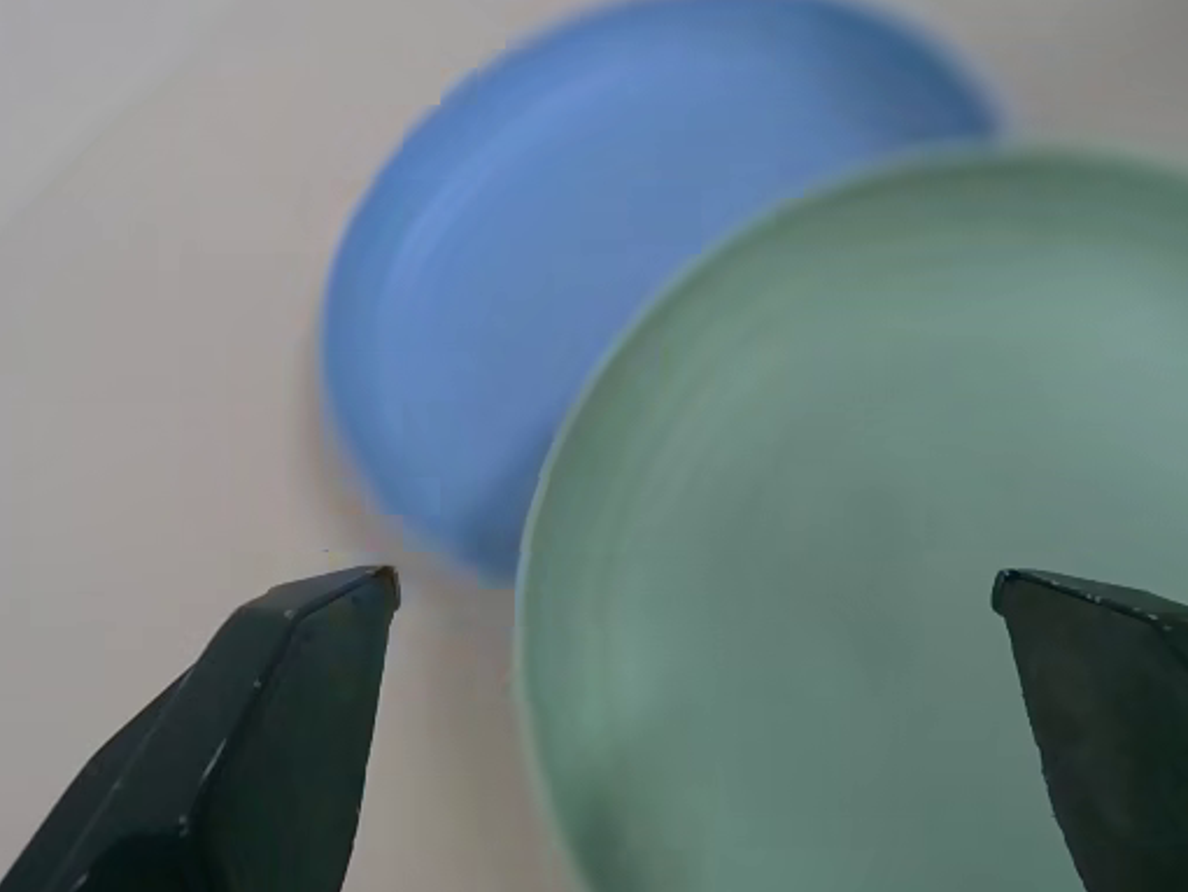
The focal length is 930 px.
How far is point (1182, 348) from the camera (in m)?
0.183
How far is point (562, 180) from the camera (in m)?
0.272
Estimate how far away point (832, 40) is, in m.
0.250
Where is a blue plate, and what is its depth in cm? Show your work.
Location: (578, 238)
Edge pixels: (349, 452), (845, 0)
Apparent span = sqrt((845 - 349)^2 + (452 - 0)^2) = 671 px
True span ≈ 17.9 cm
Distance = focal length * true span / apparent span = 930 * 17.9 / 671 = 24.8 cm
